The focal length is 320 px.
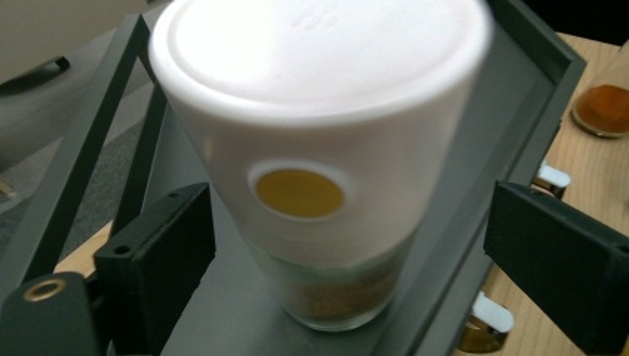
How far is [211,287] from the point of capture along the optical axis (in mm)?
208

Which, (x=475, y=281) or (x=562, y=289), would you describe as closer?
(x=562, y=289)

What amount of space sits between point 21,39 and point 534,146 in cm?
132.4

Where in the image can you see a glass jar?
(319,149)

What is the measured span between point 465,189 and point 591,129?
231 millimetres

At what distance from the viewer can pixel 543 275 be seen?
0.258 ft

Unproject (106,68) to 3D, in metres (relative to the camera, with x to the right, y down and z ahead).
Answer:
(-0.149, -0.078, 0.229)

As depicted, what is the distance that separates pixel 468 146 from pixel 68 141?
0.897 ft

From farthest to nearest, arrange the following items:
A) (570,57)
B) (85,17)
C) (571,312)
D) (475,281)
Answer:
(85,17) → (570,57) → (475,281) → (571,312)

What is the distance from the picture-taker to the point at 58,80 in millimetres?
1574

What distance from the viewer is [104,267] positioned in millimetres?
61

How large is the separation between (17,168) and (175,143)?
1.580 metres

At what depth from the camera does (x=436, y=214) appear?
0.738 ft

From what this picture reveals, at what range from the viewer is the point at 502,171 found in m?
0.238

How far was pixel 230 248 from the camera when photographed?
0.728ft

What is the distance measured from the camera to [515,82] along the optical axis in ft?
0.927

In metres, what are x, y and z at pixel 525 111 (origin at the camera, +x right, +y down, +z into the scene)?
(0.175, -0.055, 0.265)

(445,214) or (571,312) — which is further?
(445,214)
